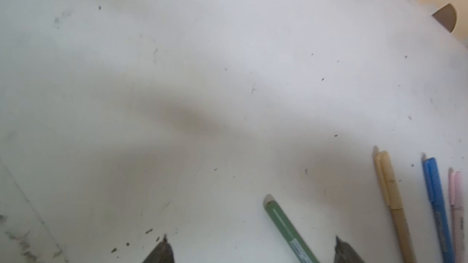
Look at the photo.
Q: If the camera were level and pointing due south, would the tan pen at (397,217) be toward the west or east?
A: West
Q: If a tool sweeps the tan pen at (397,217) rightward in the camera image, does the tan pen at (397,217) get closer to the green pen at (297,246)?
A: No
